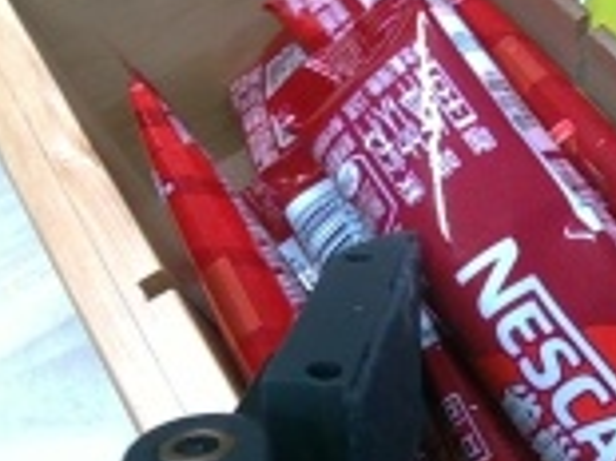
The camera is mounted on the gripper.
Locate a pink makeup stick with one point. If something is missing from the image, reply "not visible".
not visible
how far is the red Nescafe stick at (x=554, y=363) from the spot at pixel (x=387, y=240) in real life
Reply in plain English. If something is missing from the image, reply "not visible".
Roughly 2.3 centimetres.
Can you tell how far the spot at pixel (x=304, y=264) is from the camera? Reply in plain English.
11.7 centimetres, roughly.
Estimate the distance from the camera to the spot at pixel (x=455, y=121). Reply in plain English.
Close to 10.7 centimetres.
